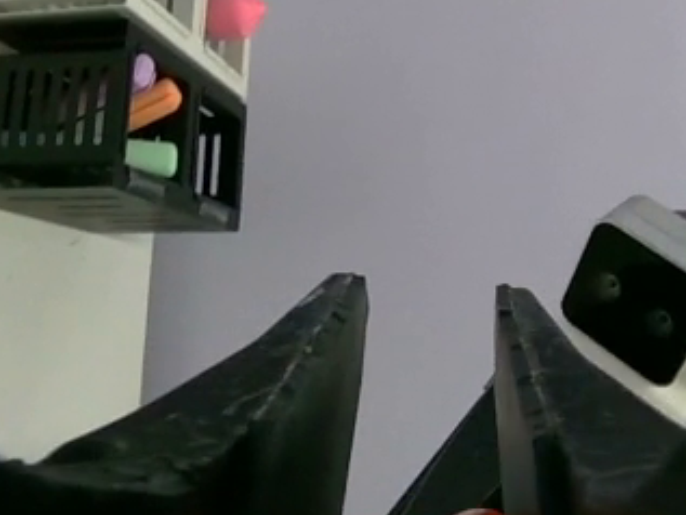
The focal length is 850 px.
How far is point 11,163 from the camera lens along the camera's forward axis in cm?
55.8

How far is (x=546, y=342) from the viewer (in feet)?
0.358

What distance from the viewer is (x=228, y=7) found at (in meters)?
0.653

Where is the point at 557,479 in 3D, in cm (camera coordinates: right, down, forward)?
(1.7, 1.7, 6.6)

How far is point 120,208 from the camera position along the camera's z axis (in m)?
0.607

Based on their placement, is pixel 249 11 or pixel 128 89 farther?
pixel 249 11

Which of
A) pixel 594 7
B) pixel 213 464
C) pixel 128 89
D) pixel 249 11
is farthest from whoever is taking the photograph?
pixel 594 7

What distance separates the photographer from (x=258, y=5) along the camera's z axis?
667 millimetres

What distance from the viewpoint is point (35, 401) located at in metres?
0.673

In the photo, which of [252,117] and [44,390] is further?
[252,117]

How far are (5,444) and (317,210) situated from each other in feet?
1.120

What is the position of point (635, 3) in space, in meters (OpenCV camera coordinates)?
(0.280, -0.245, 0.776)

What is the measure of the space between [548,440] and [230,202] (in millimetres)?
633

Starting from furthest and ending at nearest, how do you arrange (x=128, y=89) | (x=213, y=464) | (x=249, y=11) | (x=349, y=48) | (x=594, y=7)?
(x=349, y=48), (x=594, y=7), (x=249, y=11), (x=128, y=89), (x=213, y=464)

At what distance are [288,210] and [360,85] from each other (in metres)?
0.143

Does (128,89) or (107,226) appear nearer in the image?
(128,89)

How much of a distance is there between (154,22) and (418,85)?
33.0 centimetres

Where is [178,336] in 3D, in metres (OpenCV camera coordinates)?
(-0.158, 0.076, 0.865)

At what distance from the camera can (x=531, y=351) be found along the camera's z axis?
0.106m

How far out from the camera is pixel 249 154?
0.869m

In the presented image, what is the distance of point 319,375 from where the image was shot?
0.373 feet

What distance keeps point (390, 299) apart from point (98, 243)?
0.262m

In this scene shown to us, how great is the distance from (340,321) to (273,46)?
0.787 meters
